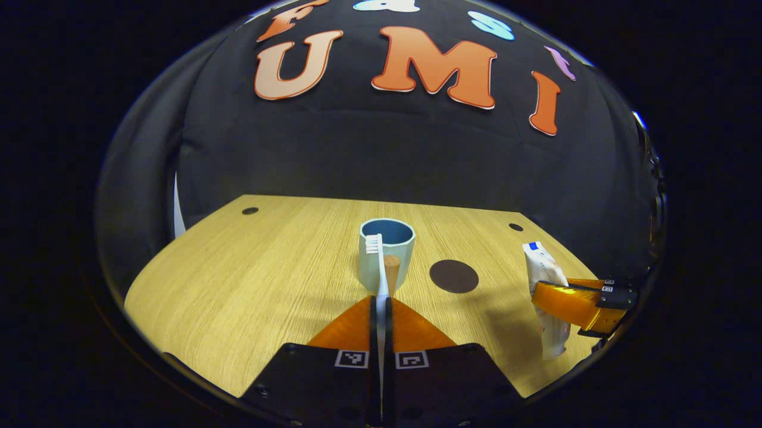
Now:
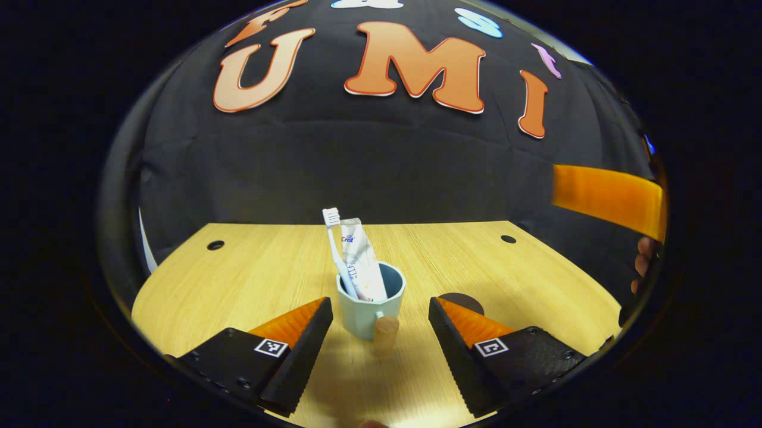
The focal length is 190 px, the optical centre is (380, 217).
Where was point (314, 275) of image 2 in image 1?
[336, 235]
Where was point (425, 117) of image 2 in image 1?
[441, 111]
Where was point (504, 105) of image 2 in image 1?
[515, 103]
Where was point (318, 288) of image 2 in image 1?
[338, 244]
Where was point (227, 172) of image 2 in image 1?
[265, 151]
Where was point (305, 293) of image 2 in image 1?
[326, 247]
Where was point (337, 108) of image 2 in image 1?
[365, 101]
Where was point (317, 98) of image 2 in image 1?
[347, 92]
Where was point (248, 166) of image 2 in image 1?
[285, 147]
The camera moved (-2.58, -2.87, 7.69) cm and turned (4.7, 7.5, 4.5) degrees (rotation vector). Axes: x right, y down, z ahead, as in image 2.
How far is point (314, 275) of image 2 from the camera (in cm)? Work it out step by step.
In image 1: (336, 235)
Lens distortion: too large to triangulate
Depth by eye ≈ 36.1 cm
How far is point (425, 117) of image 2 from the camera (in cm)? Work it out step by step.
In image 1: (441, 111)
Lens distortion: too large to triangulate
Depth by eye ≈ 42.1 cm
